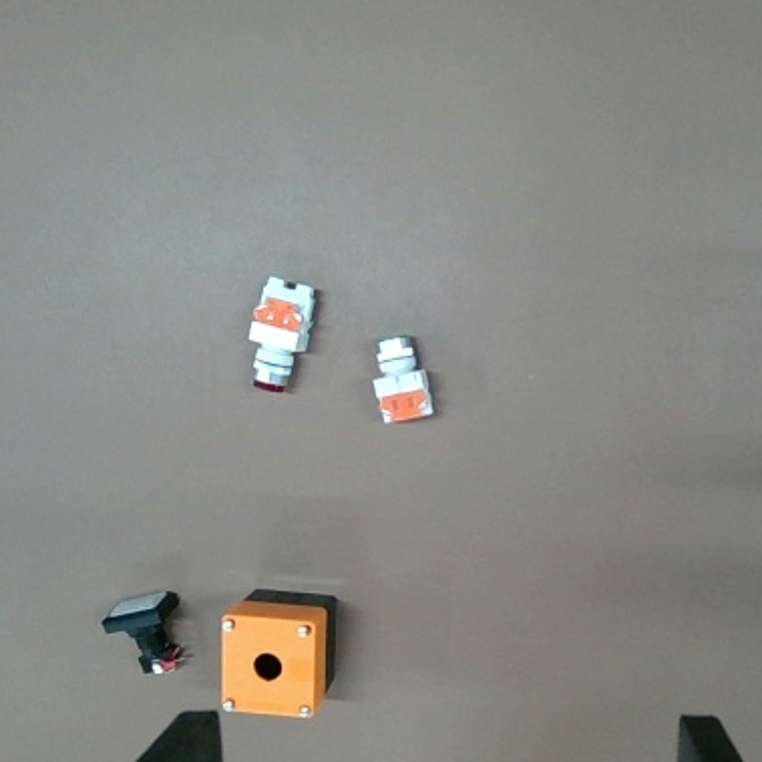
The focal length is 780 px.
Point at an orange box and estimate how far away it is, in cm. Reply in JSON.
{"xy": [276, 636], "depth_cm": 57.9}
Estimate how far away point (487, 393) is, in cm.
60.3
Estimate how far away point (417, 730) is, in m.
0.65
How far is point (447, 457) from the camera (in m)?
0.61
